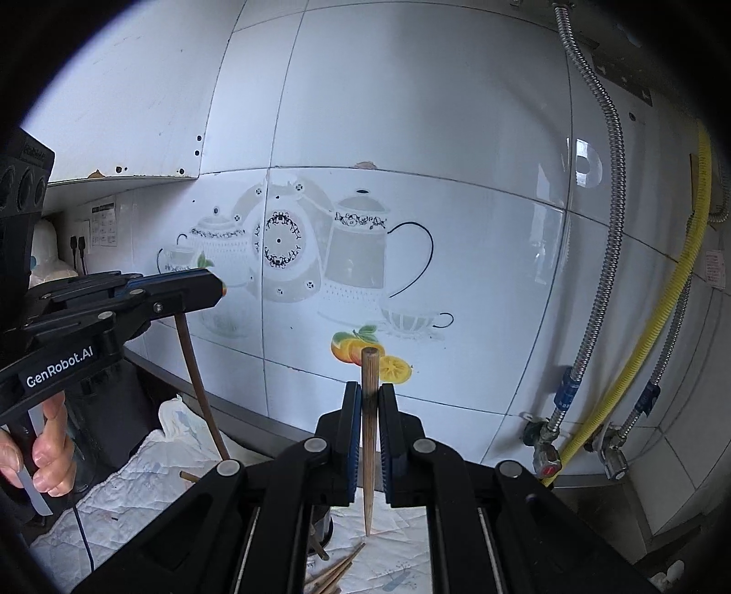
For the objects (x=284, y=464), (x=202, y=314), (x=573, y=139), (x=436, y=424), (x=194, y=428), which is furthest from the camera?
(x=194, y=428)

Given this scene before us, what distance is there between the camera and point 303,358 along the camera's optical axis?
0.352m

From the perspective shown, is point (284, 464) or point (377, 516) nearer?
point (284, 464)

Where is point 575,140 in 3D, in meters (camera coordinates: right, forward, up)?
(0.221, 0.191, 0.186)

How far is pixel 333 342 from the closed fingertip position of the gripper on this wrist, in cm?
20.9

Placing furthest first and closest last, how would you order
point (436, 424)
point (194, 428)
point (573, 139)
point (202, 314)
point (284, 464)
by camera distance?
1. point (194, 428)
2. point (202, 314)
3. point (436, 424)
4. point (573, 139)
5. point (284, 464)

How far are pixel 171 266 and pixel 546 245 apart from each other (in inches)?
20.24

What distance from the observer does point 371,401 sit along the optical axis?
0.117 metres

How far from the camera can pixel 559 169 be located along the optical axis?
0.209 metres

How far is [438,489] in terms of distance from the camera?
0.059 metres

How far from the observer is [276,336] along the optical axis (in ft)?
1.153

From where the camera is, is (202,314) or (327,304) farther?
(202,314)

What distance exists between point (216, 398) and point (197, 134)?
421 millimetres

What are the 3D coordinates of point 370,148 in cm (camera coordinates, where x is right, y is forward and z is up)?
(0.4, 25.2, 17.1)

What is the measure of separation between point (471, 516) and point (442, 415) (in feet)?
0.990

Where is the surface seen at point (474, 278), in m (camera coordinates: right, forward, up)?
(0.109, 0.271, 0.038)

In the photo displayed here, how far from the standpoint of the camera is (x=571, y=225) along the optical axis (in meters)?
0.224

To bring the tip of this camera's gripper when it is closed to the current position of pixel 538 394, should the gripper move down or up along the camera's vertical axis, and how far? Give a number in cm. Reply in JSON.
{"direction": "down", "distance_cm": 6.0}

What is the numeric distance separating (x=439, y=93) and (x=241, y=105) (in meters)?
0.245

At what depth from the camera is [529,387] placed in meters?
0.290

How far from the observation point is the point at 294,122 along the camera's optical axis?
0.258 metres

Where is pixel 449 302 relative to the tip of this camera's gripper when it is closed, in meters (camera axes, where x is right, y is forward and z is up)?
(0.085, 0.155, 0.050)

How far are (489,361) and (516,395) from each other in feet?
0.210

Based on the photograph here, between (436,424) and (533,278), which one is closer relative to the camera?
(533,278)

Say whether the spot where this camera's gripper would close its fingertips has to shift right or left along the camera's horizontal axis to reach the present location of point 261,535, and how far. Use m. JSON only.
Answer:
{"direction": "left", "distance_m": 0.023}

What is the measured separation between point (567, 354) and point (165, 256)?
0.587 metres

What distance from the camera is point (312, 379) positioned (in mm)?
359
